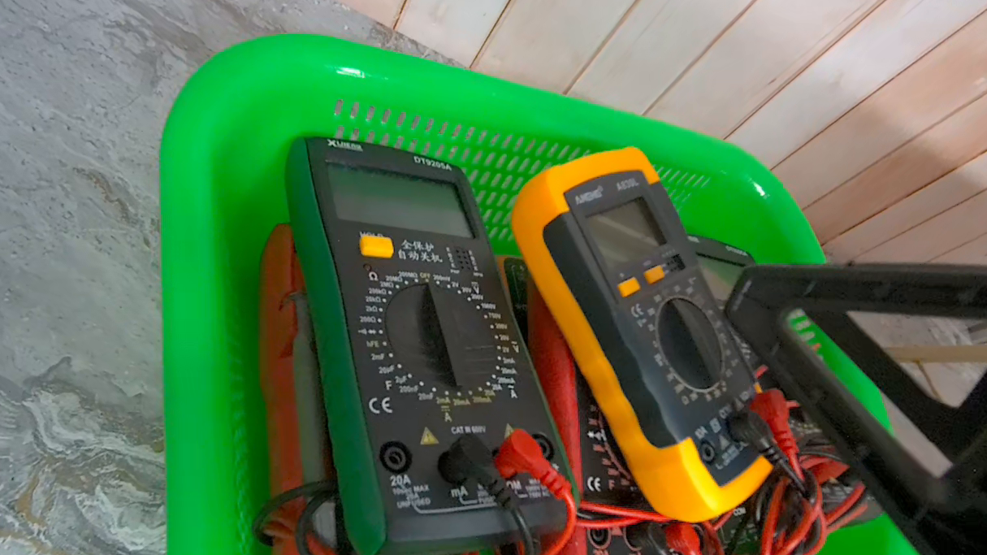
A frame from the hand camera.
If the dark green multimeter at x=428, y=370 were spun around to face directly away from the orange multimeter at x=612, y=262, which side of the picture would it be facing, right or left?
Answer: Left
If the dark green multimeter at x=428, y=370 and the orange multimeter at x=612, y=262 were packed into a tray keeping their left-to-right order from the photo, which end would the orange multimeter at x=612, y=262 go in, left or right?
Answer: Right
